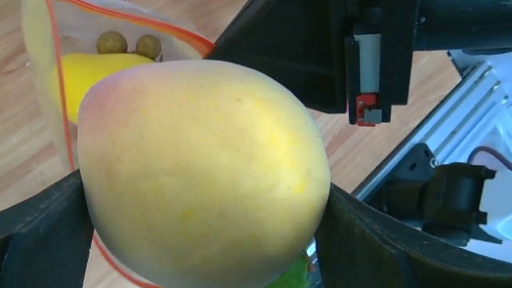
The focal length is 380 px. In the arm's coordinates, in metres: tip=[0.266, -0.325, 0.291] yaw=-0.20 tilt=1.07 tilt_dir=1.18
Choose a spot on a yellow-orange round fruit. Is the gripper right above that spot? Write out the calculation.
Yellow-orange round fruit: at (204, 167)
Where the gripper would land: (205, 181)
Gap right in the picture: about -0.016 m
Gap up in the picture: about 0.002 m
Picture right, in the arm's axes = (cos(yaw), sin(yaw)) = (cos(-0.20), sin(-0.20)) = (0.980, -0.199)
Picture up, in the arm's axes = (-sin(yaw), cos(yaw)) = (0.199, 0.980)
Move = gap right * picture right + gap up * picture up = -0.016 * (0.980, -0.199) + 0.002 * (0.199, 0.980) = (-0.015, 0.005) m
Goal = tip + move = (0.266, -0.325) + (-0.015, 0.005) = (0.251, -0.320) m
Length of the move = sqrt((-0.015)^2 + 0.005^2) = 0.016 m
Lined up (within 0.02 m)? 0.016 < 0.02, so yes
